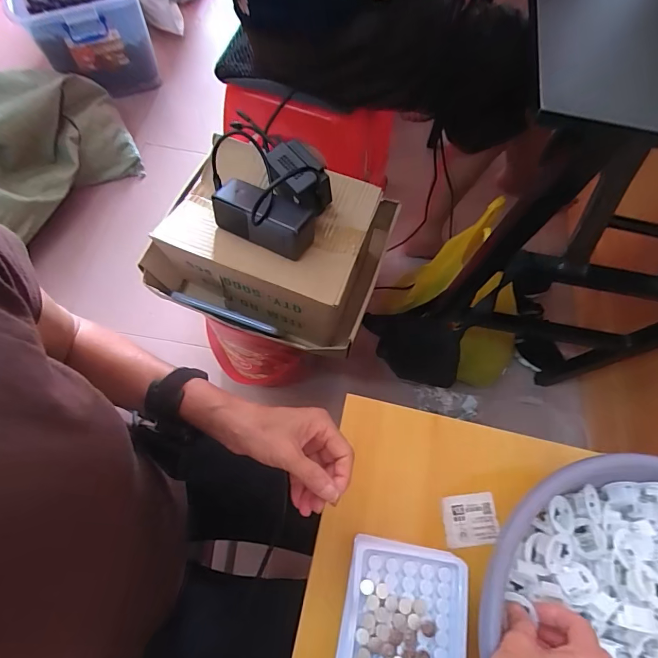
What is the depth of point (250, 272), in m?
0.539
